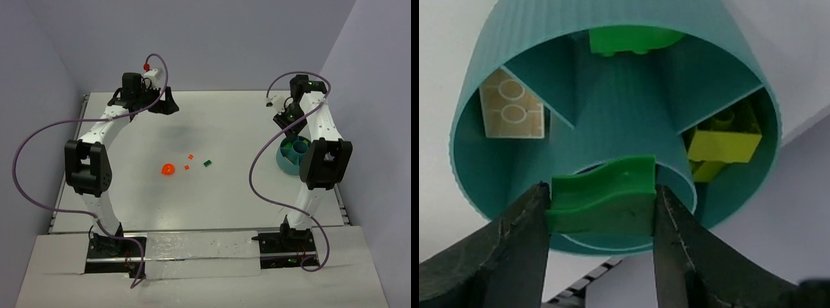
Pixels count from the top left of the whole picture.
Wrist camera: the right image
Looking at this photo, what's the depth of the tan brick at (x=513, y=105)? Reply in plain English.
Close to 0.243 metres.
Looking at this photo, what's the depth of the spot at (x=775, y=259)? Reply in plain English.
Close to 0.359 metres.
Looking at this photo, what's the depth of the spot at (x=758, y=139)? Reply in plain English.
Close to 0.213 metres.
